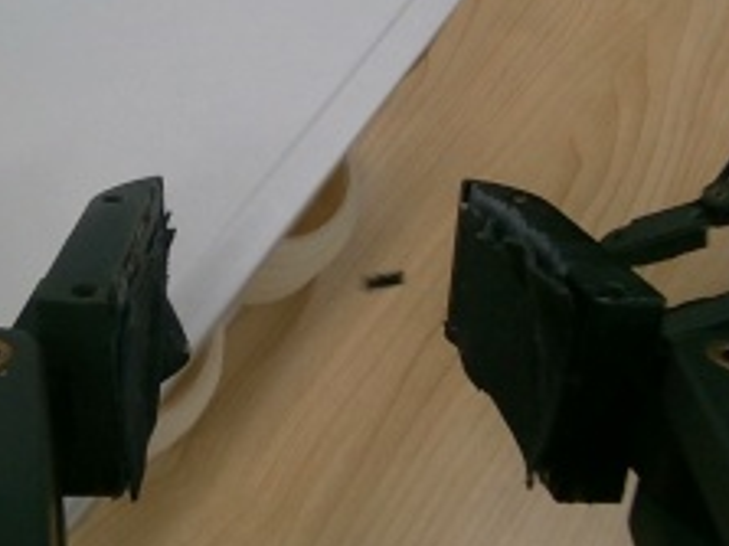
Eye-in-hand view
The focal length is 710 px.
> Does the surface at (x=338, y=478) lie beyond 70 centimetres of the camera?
Nope.
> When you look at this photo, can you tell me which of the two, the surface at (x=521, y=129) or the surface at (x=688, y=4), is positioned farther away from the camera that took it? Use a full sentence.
In terms of distance to the camera, between the surface at (x=521, y=129) and the surface at (x=688, y=4) the larger belongs to the surface at (x=688, y=4).
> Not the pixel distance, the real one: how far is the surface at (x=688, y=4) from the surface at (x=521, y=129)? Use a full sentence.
A string stretched from the surface at (x=688, y=4) to the surface at (x=521, y=129) would measure 17.8 centimetres.
